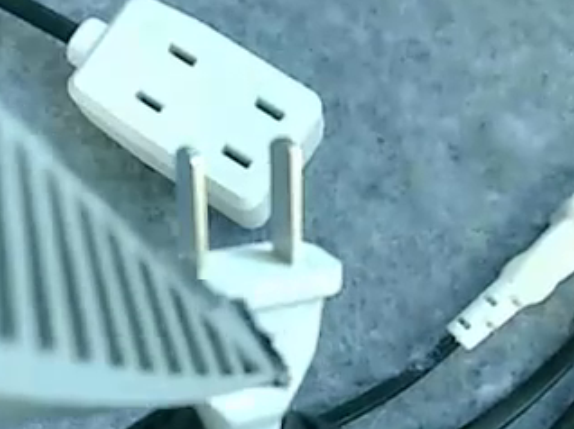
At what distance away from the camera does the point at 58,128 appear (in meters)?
0.202

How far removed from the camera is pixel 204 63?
18.5cm

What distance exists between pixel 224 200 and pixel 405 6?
0.074 metres

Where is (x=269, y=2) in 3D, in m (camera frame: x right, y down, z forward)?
(-0.004, -0.054, 0.213)

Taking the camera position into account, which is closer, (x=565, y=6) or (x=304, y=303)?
(x=304, y=303)

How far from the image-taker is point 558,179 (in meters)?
0.200

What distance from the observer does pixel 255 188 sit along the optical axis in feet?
0.581

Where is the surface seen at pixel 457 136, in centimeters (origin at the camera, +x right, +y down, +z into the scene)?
(4.2, -1.9, 20.3)

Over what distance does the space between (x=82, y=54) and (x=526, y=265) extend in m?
0.113

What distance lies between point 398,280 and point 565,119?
0.060 metres

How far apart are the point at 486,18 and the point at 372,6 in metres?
0.029

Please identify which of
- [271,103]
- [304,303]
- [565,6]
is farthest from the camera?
[565,6]

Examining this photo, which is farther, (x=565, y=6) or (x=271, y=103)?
(x=565, y=6)

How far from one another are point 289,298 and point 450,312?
8.5cm

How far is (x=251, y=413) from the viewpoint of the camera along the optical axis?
117 millimetres

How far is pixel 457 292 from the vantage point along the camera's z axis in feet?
0.627

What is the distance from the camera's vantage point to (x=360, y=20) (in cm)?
21.2

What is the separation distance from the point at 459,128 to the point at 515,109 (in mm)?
15

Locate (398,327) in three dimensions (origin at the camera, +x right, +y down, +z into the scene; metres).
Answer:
(0.026, 0.026, 0.189)

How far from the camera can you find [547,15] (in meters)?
0.213

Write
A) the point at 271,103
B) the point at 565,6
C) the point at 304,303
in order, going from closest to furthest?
1. the point at 304,303
2. the point at 271,103
3. the point at 565,6

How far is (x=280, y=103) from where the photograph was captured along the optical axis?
0.183 m
